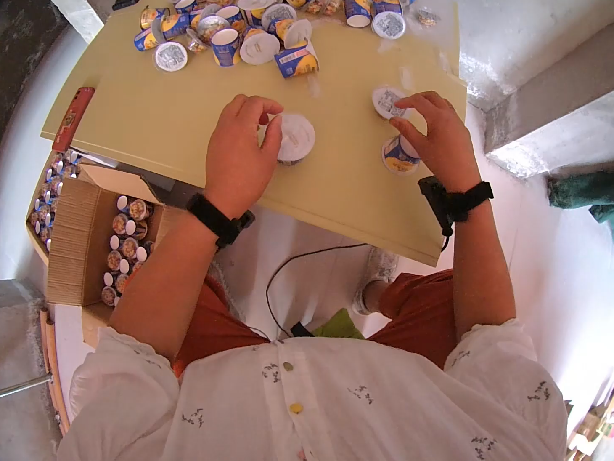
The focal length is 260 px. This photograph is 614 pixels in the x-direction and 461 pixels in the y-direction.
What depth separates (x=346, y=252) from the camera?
824mm

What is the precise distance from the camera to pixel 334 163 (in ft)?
1.308

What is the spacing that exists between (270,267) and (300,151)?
1.712ft

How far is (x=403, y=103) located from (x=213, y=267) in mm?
699

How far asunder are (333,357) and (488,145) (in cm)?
111.3

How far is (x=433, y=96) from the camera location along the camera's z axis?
28.1cm

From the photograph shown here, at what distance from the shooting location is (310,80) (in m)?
0.397

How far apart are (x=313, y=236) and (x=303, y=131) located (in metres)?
0.508

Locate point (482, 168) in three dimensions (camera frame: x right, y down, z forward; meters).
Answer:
(0.769, -0.280, 0.926)

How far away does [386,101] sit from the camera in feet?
1.262

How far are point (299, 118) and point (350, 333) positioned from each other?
1.376 ft

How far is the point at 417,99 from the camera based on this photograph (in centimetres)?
29.4

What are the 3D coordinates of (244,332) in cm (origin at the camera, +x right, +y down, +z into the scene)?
(-10.9, 17.5, 41.3)

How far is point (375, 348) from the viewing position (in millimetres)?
273

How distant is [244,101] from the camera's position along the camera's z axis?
25.9cm

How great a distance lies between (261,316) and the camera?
2.532ft

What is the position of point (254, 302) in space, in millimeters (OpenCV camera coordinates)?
(-168, 225, 783)
